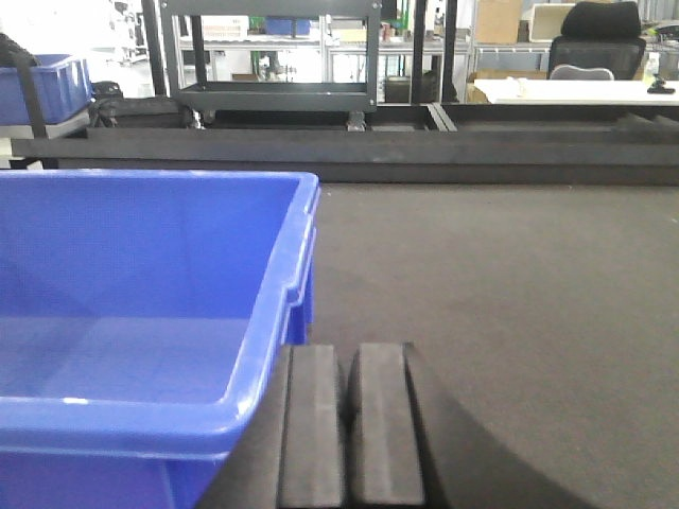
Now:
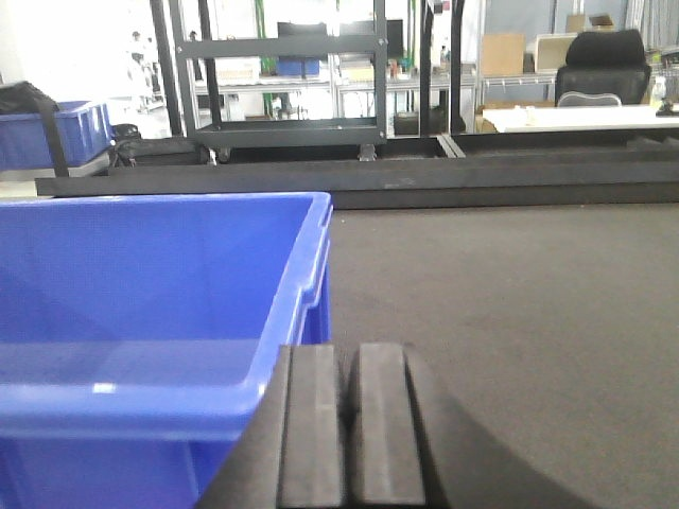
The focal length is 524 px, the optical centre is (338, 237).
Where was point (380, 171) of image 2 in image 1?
[369, 143]
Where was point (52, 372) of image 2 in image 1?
[28, 348]
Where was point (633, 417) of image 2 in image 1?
[610, 410]
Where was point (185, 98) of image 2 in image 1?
[169, 54]
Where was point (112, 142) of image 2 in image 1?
[93, 100]
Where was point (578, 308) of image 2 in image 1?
[561, 294]
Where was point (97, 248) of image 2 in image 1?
[73, 223]
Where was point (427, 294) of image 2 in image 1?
[411, 275]
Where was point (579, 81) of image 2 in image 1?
[573, 52]
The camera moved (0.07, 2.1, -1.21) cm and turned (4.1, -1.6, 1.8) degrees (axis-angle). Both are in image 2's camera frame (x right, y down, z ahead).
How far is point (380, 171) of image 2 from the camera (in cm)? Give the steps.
Same point in image 1: (369, 143)
Lens distortion: small
Without the rotation = (369, 143) rotated by (-4.1, 1.6, -1.8) degrees = (381, 180)
Shift in y = 180 − 171 = 9 px, too small to triangulate
Estimated depth ≈ 104.3 cm
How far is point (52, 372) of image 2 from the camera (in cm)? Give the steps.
Same point in image 1: (28, 348)
Lens distortion: small
Without the rotation = (28, 348) rotated by (-4.1, 1.6, -1.8) degrees = (46, 395)
Shift in y = 395 − 372 = 23 px
Pixels from centre = 395 − 237 = 158 px
Depth = (focal length × move down − pixels from centre × move ahead) / shift = (524 × 2.1 − 158 × (-1.21)) / 23 = (1100.4 − (-191.18)) / 23 = 1291.58 / 23 = 56.2 cm
